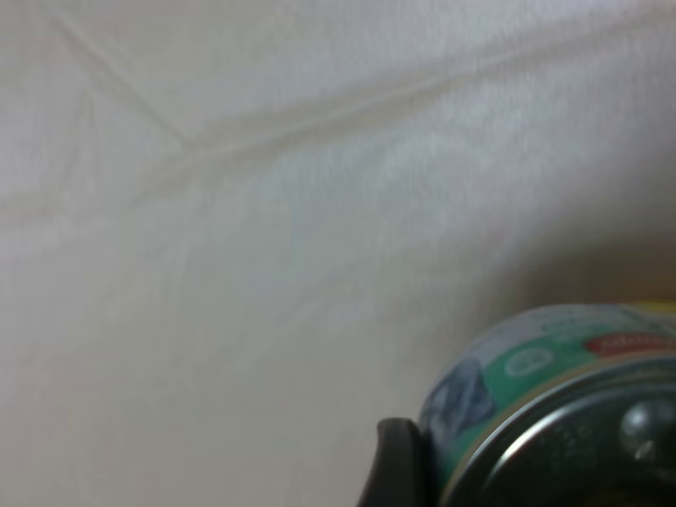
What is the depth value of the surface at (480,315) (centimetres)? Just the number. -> 25.8
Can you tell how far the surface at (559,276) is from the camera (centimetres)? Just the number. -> 25.5
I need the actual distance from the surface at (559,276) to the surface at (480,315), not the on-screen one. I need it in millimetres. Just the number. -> 34
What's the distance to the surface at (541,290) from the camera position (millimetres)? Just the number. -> 256
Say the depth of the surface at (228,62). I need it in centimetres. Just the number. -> 23.5
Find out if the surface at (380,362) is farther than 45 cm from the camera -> Nope
